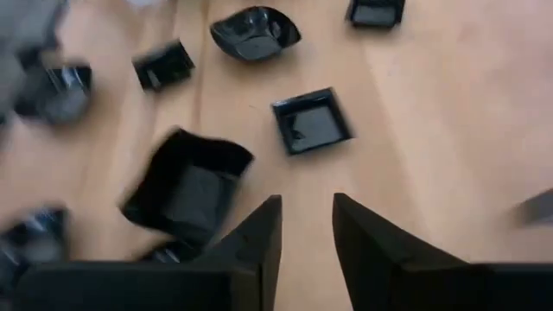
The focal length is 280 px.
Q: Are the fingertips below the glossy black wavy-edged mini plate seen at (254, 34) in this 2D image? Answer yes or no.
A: Yes
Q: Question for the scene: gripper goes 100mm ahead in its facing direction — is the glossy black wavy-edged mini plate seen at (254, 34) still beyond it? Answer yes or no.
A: Yes
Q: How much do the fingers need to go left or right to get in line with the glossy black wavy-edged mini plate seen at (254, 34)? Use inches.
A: Left 1.5in
